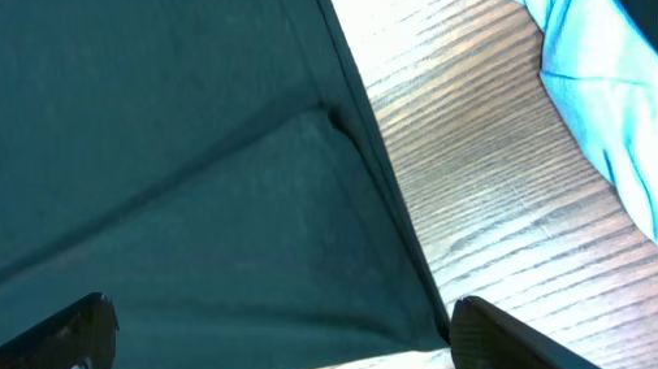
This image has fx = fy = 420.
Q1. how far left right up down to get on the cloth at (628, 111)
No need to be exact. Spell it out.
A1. Right fifteen centimetres, up one centimetre.

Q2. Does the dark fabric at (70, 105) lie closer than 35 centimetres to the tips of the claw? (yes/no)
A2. Yes.

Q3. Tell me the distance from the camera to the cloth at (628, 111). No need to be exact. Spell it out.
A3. Nineteen centimetres.

